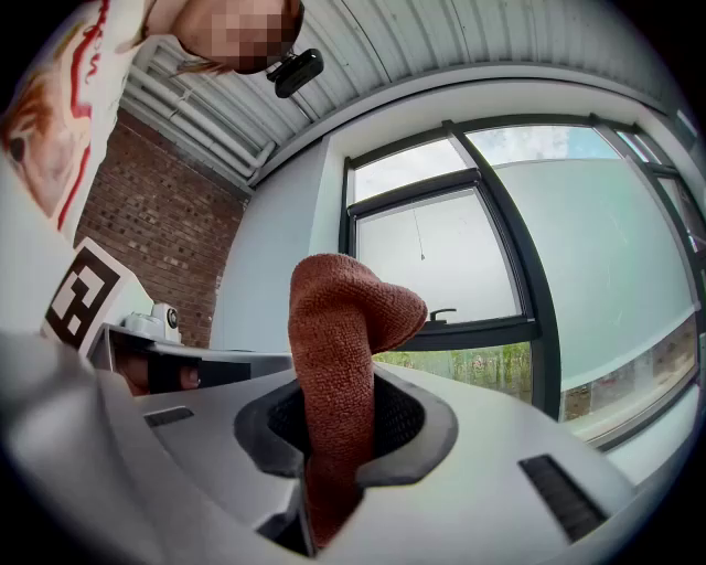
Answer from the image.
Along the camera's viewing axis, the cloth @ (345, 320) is 74 millimetres out.
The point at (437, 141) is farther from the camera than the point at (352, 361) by 982 millimetres.
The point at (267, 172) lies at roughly 1528 millimetres from the camera.
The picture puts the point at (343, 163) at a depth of 1311 millimetres.
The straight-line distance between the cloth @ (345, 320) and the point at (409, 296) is 41 millimetres.
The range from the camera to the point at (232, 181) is 1427 millimetres.
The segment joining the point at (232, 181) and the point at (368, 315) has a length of 2169 millimetres.
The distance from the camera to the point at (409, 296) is 92 millimetres.
